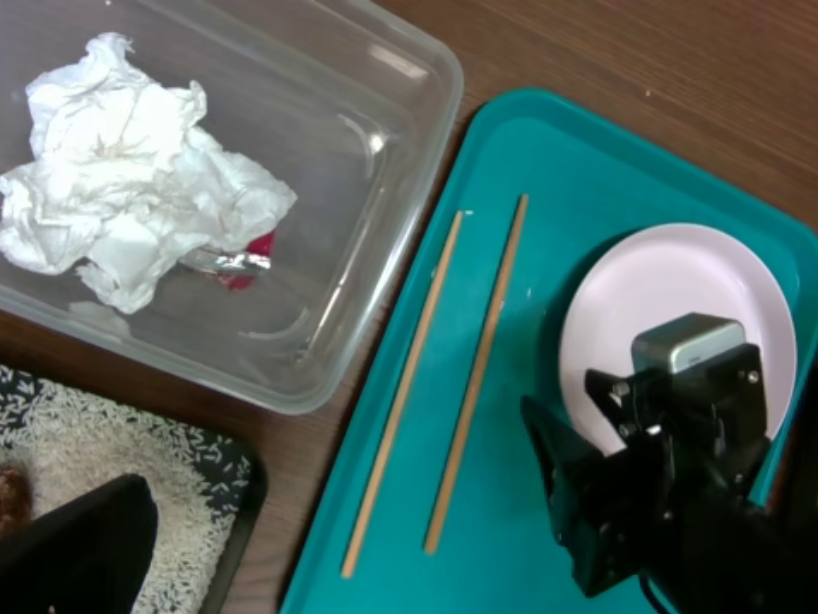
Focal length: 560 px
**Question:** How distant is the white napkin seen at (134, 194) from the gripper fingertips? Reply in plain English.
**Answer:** 244 mm.

